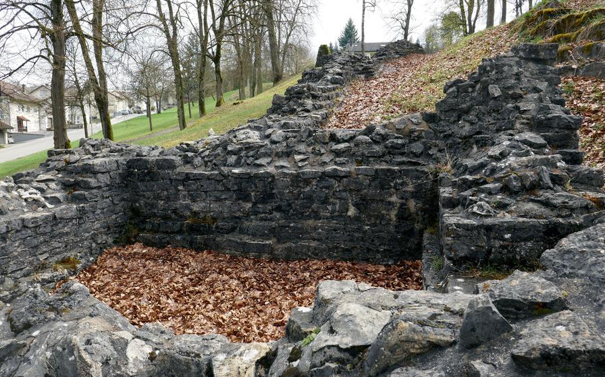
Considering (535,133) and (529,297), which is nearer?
(529,297)

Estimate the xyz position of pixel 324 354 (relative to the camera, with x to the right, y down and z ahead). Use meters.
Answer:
(0.13, 0.97, 2.26)

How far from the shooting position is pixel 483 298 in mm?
2062

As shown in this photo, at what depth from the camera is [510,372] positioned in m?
1.76

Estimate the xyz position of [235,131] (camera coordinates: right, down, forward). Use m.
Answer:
(-1.64, -1.40, 9.45)

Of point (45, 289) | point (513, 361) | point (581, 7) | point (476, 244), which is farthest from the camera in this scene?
point (581, 7)

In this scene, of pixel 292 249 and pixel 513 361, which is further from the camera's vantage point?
pixel 292 249

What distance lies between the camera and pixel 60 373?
284 cm

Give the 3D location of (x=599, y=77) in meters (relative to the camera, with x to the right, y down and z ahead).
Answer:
(7.52, -2.82, 9.84)

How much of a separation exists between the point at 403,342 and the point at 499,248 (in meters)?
2.34

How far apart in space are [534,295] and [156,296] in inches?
223

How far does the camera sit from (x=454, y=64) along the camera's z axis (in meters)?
17.4

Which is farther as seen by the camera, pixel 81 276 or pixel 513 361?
pixel 81 276

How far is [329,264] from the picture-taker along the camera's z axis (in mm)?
7258

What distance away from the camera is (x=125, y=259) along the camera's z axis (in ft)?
25.9

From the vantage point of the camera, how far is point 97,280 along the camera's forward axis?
7.06 metres

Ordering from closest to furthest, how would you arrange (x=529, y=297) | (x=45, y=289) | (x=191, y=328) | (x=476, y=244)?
(x=529, y=297) → (x=476, y=244) → (x=191, y=328) → (x=45, y=289)

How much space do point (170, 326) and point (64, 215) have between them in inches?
137

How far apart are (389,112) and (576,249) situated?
32.1ft

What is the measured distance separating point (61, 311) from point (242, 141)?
5.34 meters

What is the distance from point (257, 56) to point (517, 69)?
2772cm

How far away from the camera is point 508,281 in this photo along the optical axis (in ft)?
7.97

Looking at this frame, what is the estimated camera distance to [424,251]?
563 centimetres
